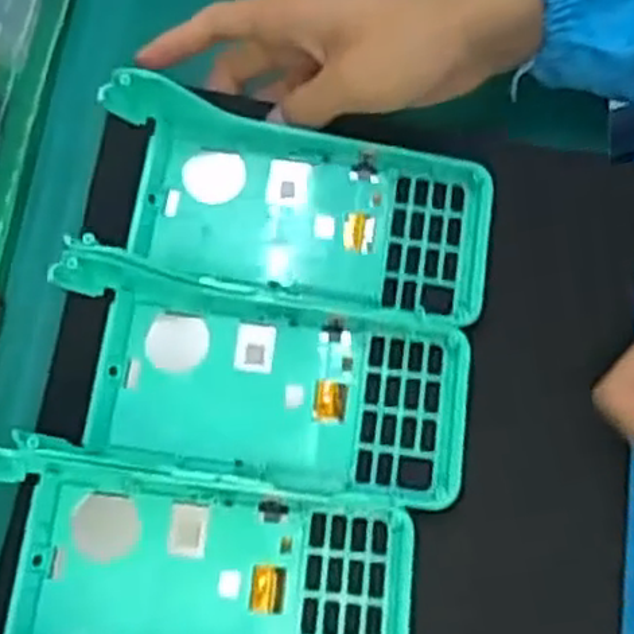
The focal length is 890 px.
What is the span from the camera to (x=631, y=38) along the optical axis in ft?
1.222

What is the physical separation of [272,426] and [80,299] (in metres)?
0.097

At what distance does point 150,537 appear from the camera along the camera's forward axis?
379 mm

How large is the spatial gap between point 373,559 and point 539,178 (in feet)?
0.583

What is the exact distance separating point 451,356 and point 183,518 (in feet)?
0.426

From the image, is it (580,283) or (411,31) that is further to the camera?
(580,283)

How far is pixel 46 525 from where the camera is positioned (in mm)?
374

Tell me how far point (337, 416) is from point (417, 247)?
0.084 metres

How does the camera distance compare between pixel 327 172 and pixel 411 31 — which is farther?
pixel 327 172

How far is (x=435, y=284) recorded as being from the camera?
40.0 centimetres

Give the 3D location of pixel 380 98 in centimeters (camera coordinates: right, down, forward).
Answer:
(2.7, -9.3, 36.9)

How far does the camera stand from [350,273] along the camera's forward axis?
396 mm

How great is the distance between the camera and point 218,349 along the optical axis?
0.389 metres

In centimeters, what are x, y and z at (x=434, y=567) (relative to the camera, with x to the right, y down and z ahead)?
(4.8, 10.1, 38.6)

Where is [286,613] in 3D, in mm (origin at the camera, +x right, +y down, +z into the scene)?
(-13, 114, 369)

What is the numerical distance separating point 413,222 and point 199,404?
12.4cm

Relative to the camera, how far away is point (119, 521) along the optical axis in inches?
14.94

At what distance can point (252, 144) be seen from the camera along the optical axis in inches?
15.64

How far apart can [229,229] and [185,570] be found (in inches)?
5.60

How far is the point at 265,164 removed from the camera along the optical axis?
400 mm

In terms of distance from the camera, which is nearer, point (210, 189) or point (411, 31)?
point (411, 31)
